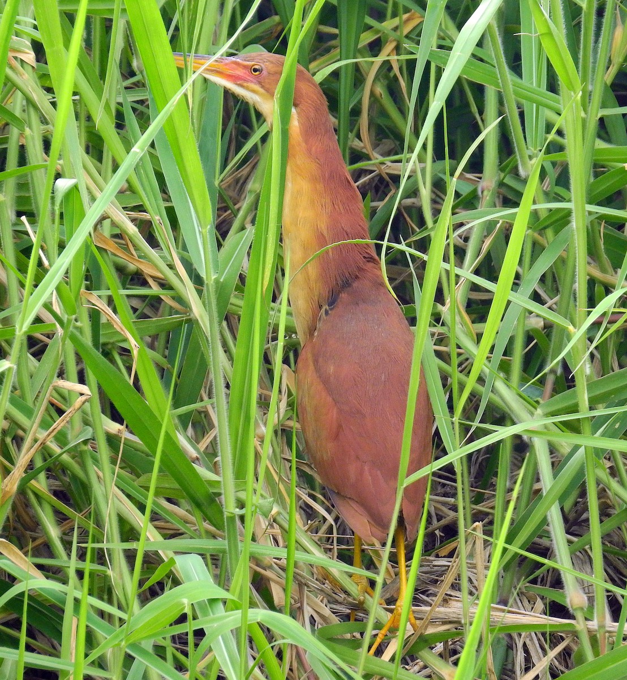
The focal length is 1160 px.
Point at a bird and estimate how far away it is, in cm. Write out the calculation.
Location: (342, 322)
Edge pixels: (268, 52), (415, 628)
Apparent size = sqrt((415 - 268)^2 + (628 - 52)^2) = 594 px
Real size ≈ 37.0 cm
Depth = focal length * real size / apparent size = 1160 * 37.0 / 594 = 72.3 cm
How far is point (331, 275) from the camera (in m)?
0.761
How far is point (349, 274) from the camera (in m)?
0.762
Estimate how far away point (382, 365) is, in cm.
70.0
